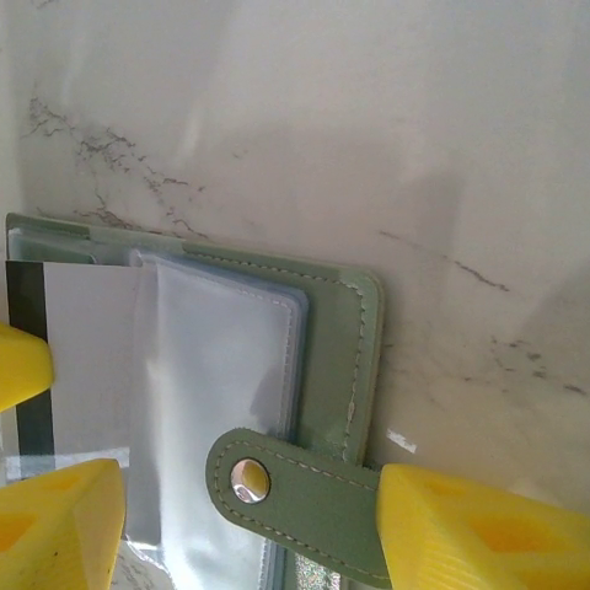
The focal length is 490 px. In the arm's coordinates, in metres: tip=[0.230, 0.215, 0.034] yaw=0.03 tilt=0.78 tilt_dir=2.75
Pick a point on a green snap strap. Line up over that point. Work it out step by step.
Green snap strap: pixel (287, 486)
Going straight down, the gripper lands at: (289, 464)
Offset right in the image ≈ 0.000 m
Offset up in the image ≈ -0.005 m
Image right, in the arm's axes = (cos(yaw), sin(yaw)) = (cos(0.03), sin(0.03)) = (1.000, 0.030)
Image up, in the arm's axes = (-sin(yaw), cos(yaw)) = (-0.030, 1.000)
Move = offset right · image right + offset up · image up = 0.000 · (1.000, 0.030) + (-0.005) · (-0.030, 1.000) = (0.000, -0.005) m
New position = tip + move = (0.230, 0.215) + (0.000, -0.005) = (0.230, 0.210) m
Length of the move = √(0.000² + (-0.005)²) = 0.005 m
Lined up before the move (within 0.02 m)? 0.005 < 0.02, so yes
